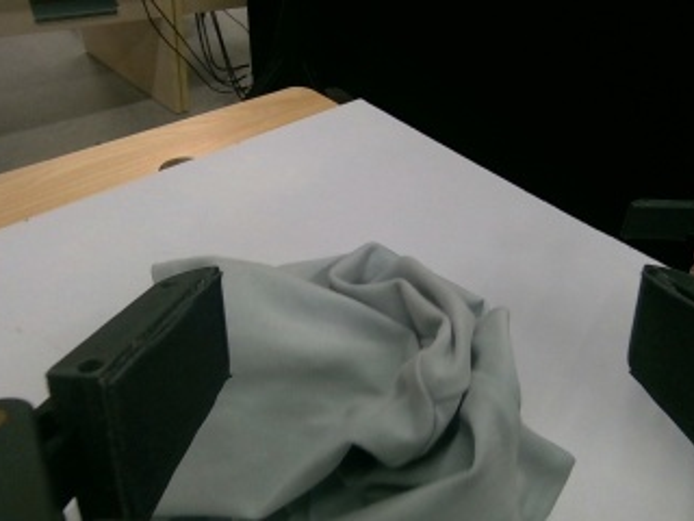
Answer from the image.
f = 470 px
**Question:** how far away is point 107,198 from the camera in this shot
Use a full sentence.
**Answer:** Point 107,198 lies at roughly 40 cm from the camera.

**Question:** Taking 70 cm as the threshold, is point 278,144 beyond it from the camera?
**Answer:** Nope.

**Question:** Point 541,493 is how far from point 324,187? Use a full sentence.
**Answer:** The real-world distance between point 324,187 and point 541,493 is approximately 31 cm.

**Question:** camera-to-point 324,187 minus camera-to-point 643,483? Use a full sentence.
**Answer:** Point 324,187 sits deeper in the scene than point 643,483, by 18 cm.

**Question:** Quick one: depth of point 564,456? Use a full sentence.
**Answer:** Point 564,456 appears at a camera distance of 27 cm.

